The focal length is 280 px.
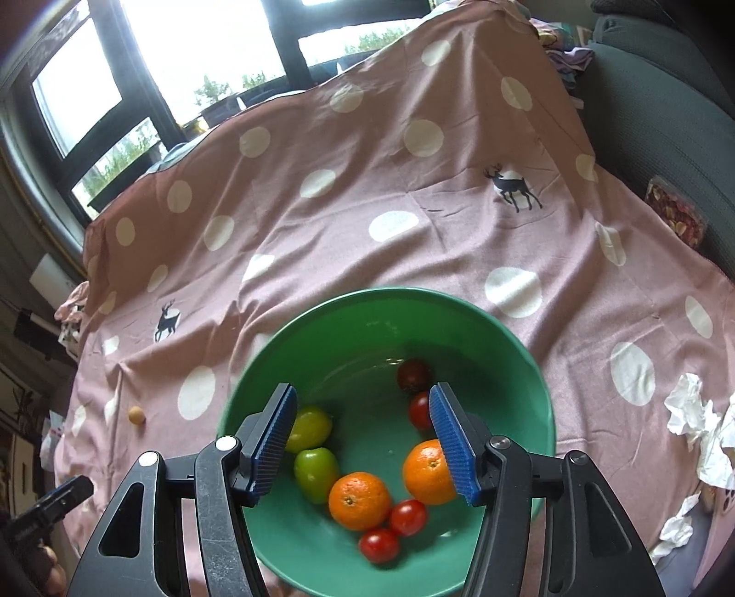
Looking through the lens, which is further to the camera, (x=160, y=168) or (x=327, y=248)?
(x=160, y=168)

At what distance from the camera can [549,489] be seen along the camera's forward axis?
0.06 meters

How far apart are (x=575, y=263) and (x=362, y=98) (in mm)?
449

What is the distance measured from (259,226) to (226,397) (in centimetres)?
28.5

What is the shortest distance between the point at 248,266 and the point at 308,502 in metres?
0.30

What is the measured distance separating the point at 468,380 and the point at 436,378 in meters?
0.03

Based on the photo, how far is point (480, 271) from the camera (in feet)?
0.93

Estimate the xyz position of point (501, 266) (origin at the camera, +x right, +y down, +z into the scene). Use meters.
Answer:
(0.148, -0.054, 0.284)

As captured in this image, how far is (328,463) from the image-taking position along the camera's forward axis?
18.4cm

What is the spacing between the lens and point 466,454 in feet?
0.23

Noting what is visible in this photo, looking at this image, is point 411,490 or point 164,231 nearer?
point 411,490

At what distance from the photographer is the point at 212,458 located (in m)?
0.06

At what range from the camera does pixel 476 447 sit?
7.3cm

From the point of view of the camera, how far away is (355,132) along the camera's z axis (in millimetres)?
432

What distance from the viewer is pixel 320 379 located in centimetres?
23.2

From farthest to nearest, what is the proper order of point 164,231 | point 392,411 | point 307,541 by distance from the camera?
point 164,231 → point 392,411 → point 307,541

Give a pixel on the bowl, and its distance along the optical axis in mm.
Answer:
[367, 305], 208 mm

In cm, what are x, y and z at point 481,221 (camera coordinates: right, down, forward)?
(15.1, -12.4, 33.6)
